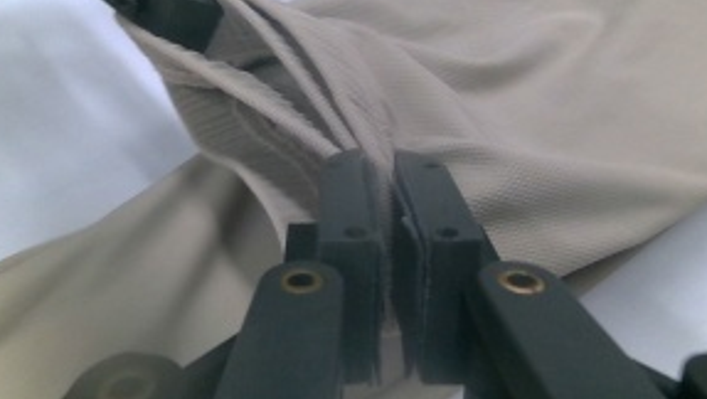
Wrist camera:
Tell me how far into the scene the spot at pixel column 486, row 210 sits, measured from the camera.
14.6cm
In terms of distance from the camera, does the spot at pixel column 301, row 50 exceed the spot at pixel column 553, row 112? Answer yes or no.
no
Tell me how far into the scene the spot at pixel column 257, row 57 sits, measured from the camera.
15.1cm
Which is farther out, the spot at pixel column 580, row 57 or the spot at pixel column 3, row 87?
the spot at pixel column 3, row 87
how far is it the spot at pixel column 486, row 210 to the spot at pixel column 3, row 87
22.5cm
